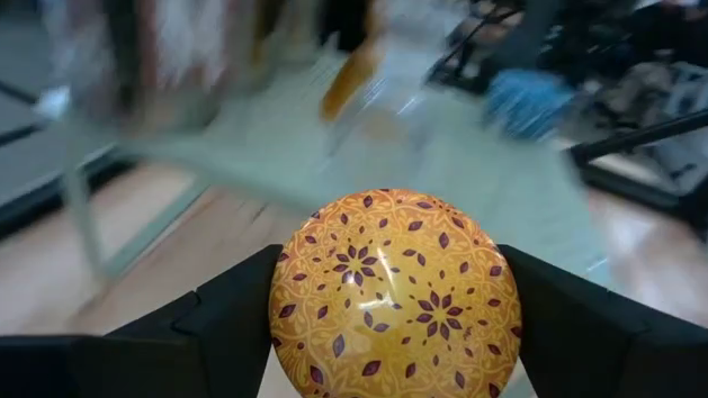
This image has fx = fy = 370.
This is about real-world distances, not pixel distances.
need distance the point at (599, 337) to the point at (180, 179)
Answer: 411 mm or so.
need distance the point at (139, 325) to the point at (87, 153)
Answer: 181 mm or so.
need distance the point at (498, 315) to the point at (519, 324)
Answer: 6 mm or so.
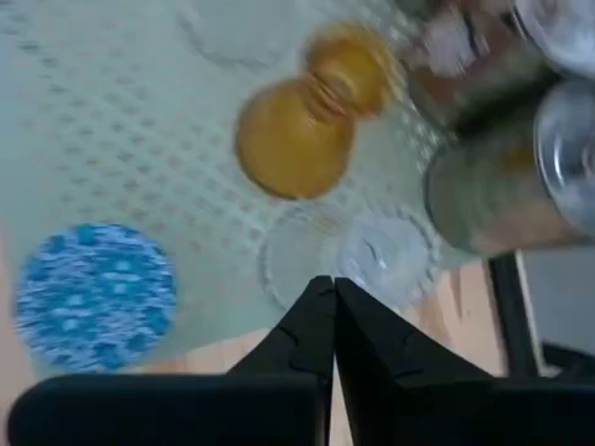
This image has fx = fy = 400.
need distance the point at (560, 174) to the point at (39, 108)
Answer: 252 mm or so.
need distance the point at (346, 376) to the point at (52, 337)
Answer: 130 mm or so.
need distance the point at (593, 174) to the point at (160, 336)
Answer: 205 mm or so.
